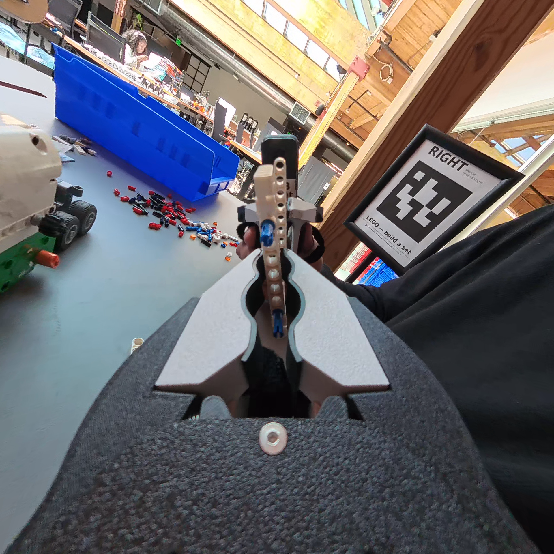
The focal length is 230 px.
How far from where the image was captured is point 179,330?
81 mm

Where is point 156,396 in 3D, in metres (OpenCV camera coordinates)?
(-0.032, 0.032, 0.061)

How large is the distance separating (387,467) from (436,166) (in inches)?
28.03

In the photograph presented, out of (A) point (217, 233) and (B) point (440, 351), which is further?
(A) point (217, 233)

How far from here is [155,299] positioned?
0.692 feet

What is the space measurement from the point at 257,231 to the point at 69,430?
7.82 inches

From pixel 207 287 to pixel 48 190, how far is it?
0.510ft

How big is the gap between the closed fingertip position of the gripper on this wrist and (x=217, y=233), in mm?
261

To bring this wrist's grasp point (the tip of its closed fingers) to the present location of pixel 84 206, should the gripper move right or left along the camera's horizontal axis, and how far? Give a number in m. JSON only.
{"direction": "left", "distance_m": 0.174}

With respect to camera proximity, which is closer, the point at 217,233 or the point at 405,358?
the point at 405,358

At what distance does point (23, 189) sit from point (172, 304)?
0.413 feet

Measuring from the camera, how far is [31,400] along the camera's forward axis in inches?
4.54

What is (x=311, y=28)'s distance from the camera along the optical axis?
13.225ft

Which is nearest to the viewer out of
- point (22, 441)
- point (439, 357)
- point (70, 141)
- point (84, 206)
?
point (22, 441)

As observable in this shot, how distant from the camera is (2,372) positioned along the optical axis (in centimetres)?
11.8

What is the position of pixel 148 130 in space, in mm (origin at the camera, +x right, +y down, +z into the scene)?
(-220, -251, 399)

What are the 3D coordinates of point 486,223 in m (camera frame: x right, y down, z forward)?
(1.815, -0.462, 2.015)

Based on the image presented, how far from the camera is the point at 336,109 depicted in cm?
452.9

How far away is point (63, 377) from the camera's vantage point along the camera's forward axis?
0.130 m

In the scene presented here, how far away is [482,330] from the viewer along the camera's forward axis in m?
0.247

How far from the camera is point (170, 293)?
0.745ft

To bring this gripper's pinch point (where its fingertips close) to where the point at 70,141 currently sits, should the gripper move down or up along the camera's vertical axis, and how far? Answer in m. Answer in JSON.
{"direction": "up", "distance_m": 0.194}

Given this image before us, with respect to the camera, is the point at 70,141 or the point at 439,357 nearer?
the point at 439,357

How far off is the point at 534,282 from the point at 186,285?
359mm

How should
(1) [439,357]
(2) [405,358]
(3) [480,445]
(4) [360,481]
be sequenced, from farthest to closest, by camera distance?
1. (1) [439,357]
2. (3) [480,445]
3. (2) [405,358]
4. (4) [360,481]

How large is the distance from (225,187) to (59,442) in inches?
20.70

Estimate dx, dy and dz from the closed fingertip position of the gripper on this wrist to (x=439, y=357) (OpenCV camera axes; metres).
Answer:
(0.180, 0.104, 0.105)
